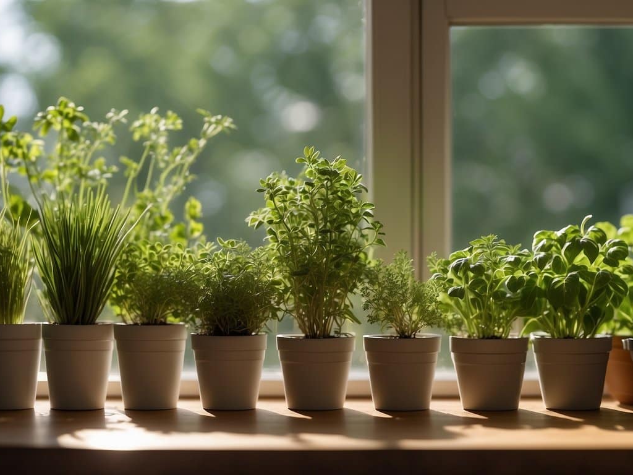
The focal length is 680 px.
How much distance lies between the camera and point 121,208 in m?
1.33

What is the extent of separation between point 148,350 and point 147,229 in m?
0.31

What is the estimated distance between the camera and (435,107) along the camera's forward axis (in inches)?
58.5

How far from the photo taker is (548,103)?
1.67 meters

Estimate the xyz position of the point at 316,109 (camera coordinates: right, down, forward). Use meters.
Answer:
(0.00, -0.30, 1.58)

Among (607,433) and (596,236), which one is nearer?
(607,433)

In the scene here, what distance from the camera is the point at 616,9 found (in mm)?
1479

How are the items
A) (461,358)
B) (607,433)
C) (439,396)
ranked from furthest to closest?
(439,396) > (461,358) > (607,433)

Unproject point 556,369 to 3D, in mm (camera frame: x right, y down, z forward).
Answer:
(426, 235, 1208)

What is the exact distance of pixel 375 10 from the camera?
1.48 metres

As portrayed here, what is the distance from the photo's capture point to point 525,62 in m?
1.61

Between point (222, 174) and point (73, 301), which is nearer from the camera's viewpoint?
point (73, 301)

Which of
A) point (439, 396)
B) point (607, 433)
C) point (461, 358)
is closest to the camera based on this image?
point (607, 433)

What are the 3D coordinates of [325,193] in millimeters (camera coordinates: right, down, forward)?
(16, -78, 1218)

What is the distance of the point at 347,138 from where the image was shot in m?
1.55

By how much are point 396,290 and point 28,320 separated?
801 millimetres

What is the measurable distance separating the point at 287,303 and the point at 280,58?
64cm

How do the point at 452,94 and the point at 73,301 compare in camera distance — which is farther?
the point at 452,94

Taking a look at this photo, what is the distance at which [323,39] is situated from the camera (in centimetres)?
157

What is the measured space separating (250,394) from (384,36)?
81 centimetres

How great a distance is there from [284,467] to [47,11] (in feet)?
4.12

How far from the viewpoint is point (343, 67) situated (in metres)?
1.56

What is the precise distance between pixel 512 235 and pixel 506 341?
1.44ft
